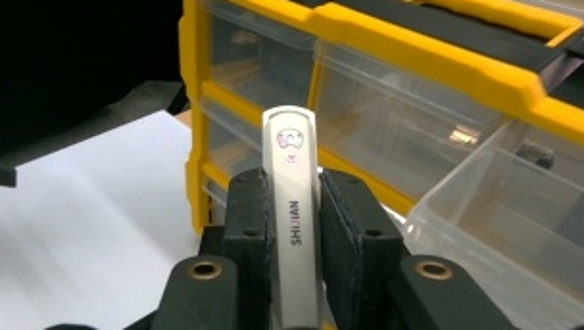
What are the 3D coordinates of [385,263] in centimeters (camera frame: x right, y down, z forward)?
(1.7, 1.8, 7.6)

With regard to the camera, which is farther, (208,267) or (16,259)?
(16,259)

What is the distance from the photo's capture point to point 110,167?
59.2cm

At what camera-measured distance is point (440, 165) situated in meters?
0.25

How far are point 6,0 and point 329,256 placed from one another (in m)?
1.38

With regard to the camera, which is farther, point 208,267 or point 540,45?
point 540,45

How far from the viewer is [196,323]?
0.06 metres

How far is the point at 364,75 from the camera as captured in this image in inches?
9.82

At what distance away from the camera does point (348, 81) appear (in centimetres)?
27.5

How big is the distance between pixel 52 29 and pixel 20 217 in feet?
3.19

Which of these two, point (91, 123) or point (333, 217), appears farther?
point (91, 123)

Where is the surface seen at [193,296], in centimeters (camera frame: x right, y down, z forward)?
(-1.5, 2.0, 6.2)

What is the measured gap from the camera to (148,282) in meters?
0.45

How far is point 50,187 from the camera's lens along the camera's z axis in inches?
21.48

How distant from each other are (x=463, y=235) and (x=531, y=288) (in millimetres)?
25

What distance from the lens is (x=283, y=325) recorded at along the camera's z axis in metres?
0.09

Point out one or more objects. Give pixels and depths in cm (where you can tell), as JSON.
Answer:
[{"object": "silver nail clipper", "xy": [292, 235], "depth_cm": 10.0}, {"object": "clear drawer", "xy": [540, 227]}]

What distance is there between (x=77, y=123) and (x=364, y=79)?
4.809 ft
